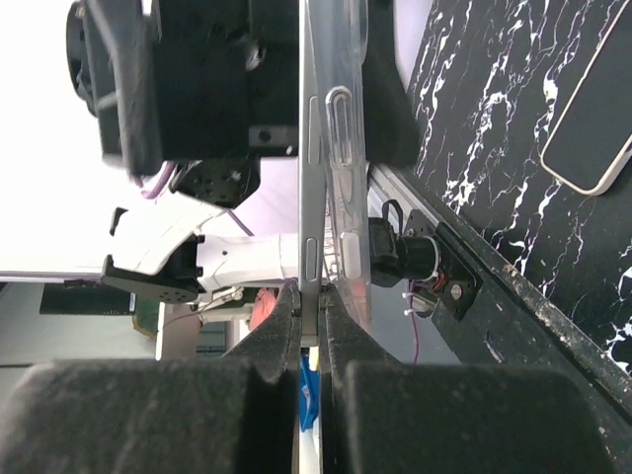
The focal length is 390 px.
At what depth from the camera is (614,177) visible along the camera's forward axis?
0.311 metres

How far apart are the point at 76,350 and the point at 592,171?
3.543 meters

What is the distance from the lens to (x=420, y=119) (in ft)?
2.081

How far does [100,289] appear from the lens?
92.8cm

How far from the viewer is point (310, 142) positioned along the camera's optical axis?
112 mm

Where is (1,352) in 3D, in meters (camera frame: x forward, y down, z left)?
(2.888, 0.838, 2.378)

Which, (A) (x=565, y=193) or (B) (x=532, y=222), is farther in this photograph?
(B) (x=532, y=222)

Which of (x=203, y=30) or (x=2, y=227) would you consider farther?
(x=2, y=227)

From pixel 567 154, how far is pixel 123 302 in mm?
966

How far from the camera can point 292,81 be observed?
182 millimetres

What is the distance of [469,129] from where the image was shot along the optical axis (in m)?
0.506

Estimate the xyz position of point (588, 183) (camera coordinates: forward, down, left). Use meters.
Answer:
(0.330, -0.050, -0.234)

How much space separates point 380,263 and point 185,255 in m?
0.248

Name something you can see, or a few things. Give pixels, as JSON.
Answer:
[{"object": "clear case", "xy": [348, 148]}]

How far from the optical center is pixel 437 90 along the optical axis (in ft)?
1.919

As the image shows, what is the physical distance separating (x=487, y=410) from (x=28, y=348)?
3.768m

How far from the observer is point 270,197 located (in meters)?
0.796

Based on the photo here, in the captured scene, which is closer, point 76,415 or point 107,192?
point 76,415
